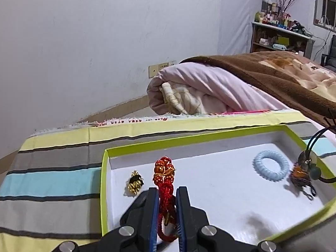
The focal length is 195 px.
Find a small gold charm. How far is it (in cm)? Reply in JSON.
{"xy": [135, 183], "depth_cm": 21.1}
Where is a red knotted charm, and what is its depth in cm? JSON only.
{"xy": [165, 178], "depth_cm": 13.9}
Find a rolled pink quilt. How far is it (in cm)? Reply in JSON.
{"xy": [201, 93], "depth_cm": 56.1}
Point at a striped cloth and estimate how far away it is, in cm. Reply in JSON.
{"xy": [49, 188], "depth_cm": 21.3}
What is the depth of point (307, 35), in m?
1.454
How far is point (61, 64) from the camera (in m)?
0.897
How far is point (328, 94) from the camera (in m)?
0.539
